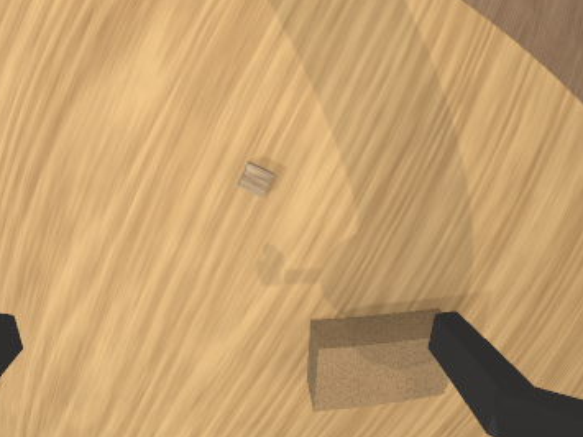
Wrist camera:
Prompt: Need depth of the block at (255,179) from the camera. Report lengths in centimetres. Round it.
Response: It's 32 cm away.

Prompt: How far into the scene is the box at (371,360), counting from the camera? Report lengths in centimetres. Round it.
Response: Somewhere near 34 cm.

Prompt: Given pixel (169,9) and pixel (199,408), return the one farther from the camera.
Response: Pixel (199,408) is the more distant one.

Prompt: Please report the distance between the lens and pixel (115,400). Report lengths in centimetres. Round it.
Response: 38 cm.

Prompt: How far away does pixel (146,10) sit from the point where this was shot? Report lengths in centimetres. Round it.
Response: About 28 cm.

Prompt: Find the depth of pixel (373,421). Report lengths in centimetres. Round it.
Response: About 43 cm.

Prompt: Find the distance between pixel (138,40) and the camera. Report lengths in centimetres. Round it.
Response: Its depth is about 29 cm.

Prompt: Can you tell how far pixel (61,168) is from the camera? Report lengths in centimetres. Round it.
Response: Roughly 31 cm.

